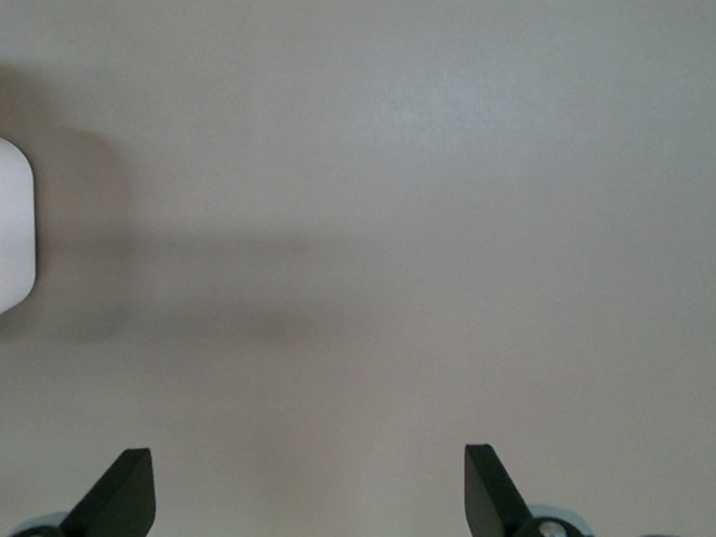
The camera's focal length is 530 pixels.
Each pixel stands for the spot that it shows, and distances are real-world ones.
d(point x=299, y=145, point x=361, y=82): 0.095 m
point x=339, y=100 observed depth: 0.576 m
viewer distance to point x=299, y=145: 0.586 m
